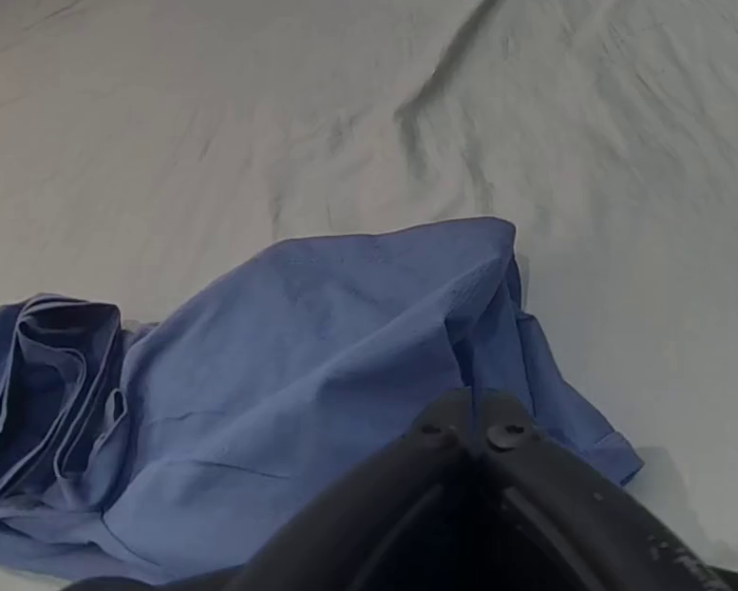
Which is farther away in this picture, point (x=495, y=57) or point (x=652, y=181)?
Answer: point (x=495, y=57)
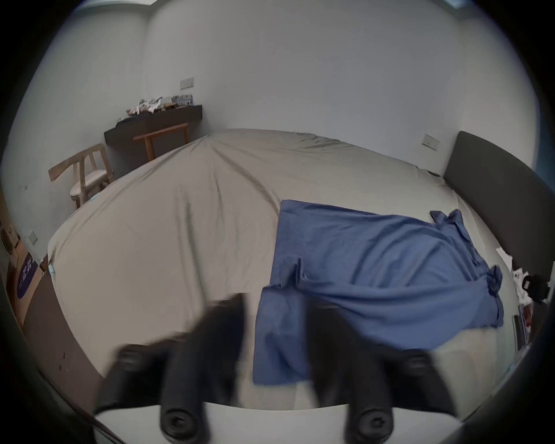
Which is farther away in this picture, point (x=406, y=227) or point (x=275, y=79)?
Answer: point (x=275, y=79)
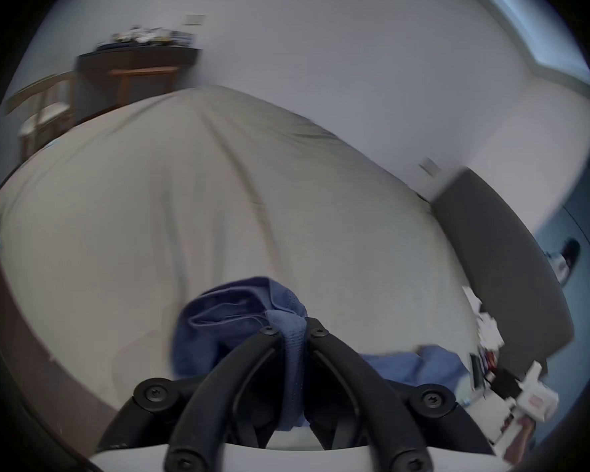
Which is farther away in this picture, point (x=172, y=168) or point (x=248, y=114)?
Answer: point (x=248, y=114)
